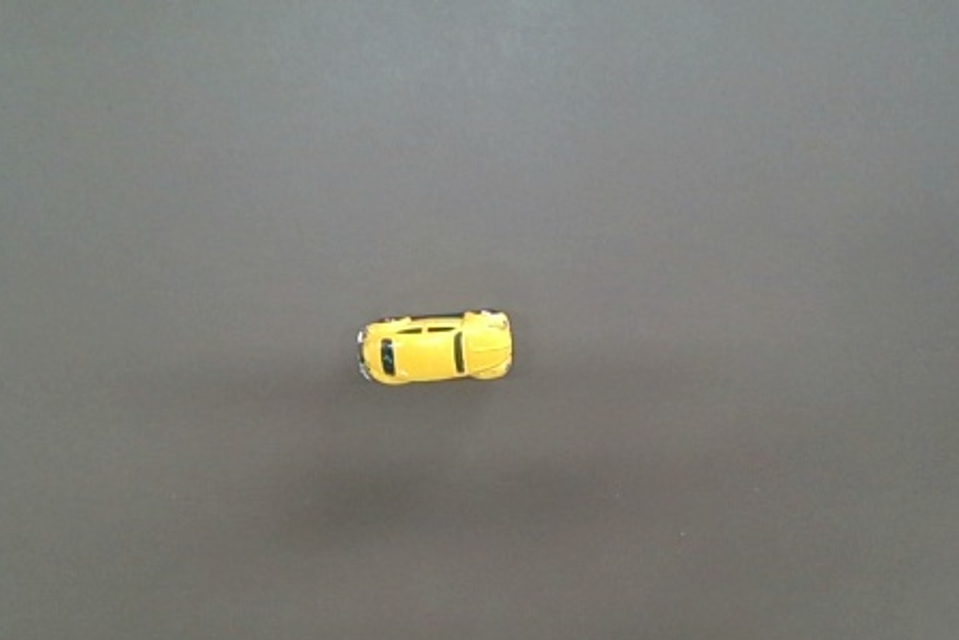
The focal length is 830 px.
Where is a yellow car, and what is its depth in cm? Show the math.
Pixel: (401, 349)
Opposite edges: (360, 352), (510, 342)
Apparent size = sqrt((510 - 360)**2 + (352 - 342)**2) = 150 px
Real size ~ 10.6 cm
Distance = focal length * real size / apparent size = 830 * 10.6 / 150 = 58.7 cm
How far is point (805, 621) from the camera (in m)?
0.662
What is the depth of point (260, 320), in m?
0.604
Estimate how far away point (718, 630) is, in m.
0.663
